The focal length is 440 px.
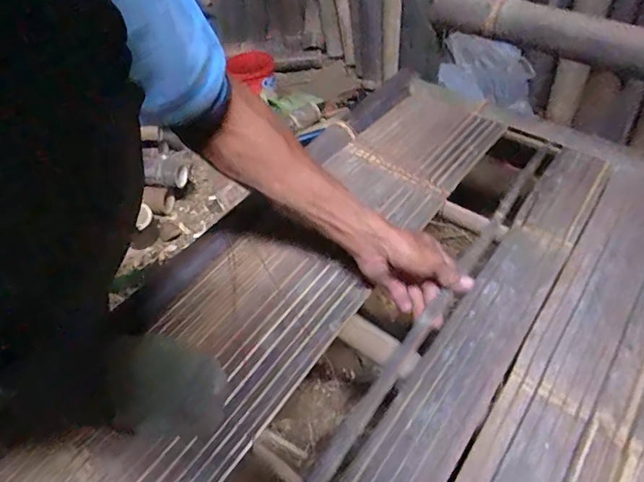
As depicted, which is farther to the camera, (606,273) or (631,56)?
(631,56)

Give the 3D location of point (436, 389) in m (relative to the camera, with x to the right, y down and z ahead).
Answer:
(0.114, 0.147, 0.435)

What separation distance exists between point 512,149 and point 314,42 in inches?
38.10

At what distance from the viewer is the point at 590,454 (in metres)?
0.37

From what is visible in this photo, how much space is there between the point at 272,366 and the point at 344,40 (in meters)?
1.23

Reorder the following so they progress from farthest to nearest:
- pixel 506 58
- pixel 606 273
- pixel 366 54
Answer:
pixel 366 54 → pixel 506 58 → pixel 606 273

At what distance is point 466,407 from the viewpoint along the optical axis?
42.2 centimetres

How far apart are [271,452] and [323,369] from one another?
165 millimetres

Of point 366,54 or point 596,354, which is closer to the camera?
point 596,354

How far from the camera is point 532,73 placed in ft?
3.55

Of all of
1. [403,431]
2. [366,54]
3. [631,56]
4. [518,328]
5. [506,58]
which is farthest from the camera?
[366,54]

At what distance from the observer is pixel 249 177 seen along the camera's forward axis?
42.7 cm

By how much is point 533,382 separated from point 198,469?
33.0 centimetres

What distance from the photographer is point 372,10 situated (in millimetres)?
1285

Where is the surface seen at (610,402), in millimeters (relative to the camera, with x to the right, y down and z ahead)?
(257, 145, 391)

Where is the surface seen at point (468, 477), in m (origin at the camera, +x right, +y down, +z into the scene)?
(0.129, 0.207, 0.384)

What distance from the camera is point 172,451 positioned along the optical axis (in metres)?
0.42

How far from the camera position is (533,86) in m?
1.12

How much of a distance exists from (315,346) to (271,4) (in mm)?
1414

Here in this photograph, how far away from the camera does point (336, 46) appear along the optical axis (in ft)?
4.74

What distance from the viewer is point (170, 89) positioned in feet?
1.25

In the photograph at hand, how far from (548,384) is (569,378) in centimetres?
2.1
